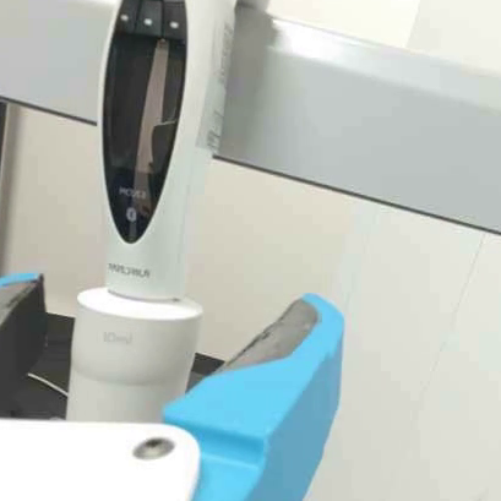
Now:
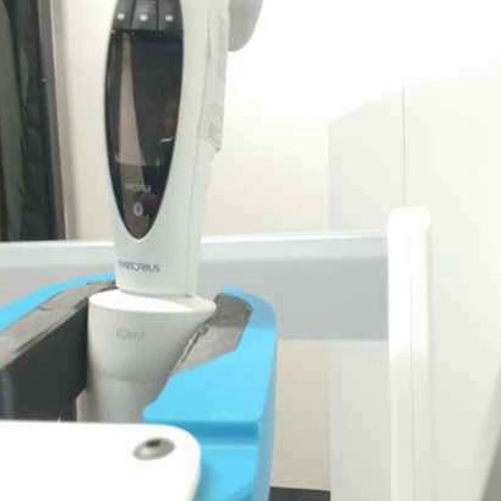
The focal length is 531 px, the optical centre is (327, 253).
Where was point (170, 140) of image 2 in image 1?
moved
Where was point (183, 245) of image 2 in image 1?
moved
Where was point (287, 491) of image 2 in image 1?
[213, 365]
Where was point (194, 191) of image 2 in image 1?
moved
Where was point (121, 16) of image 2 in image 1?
moved
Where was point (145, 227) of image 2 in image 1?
moved
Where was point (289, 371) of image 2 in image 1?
[247, 250]
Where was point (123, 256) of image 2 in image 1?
moved
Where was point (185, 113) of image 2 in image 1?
moved
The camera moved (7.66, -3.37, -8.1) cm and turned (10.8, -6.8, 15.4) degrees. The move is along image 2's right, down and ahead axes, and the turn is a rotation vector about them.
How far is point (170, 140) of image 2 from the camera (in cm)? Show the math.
In image 1: it moved, so can't triangulate
Depth ≈ 10.2 cm
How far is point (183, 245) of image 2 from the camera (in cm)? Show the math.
In image 1: it moved, so can't triangulate
Depth ≈ 11.0 cm
